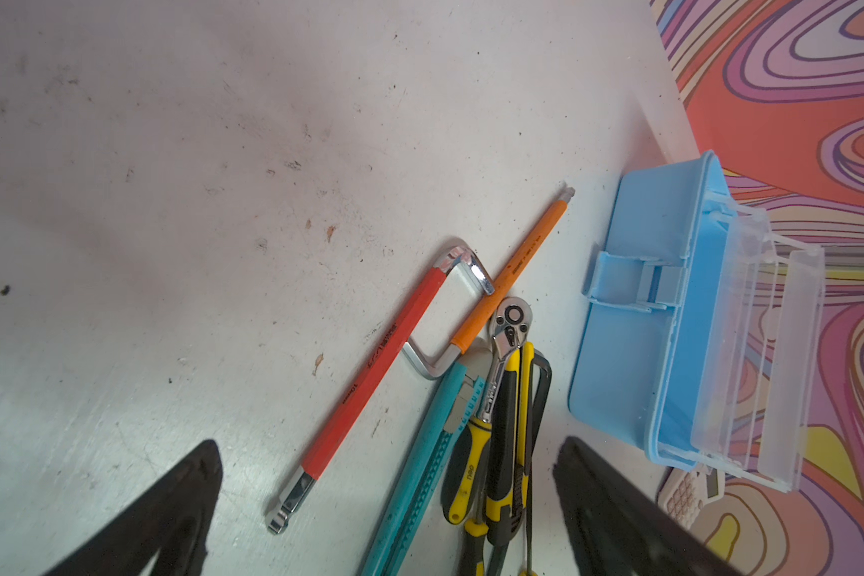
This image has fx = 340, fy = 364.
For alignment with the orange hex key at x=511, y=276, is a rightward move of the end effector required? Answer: Yes
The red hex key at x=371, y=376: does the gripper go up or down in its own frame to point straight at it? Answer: Down
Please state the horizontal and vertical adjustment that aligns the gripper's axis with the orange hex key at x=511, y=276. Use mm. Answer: 96 mm right, 29 mm down
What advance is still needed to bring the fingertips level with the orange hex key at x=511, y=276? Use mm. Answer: 159 mm
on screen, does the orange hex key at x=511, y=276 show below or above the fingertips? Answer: Above
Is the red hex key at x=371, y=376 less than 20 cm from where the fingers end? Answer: Yes
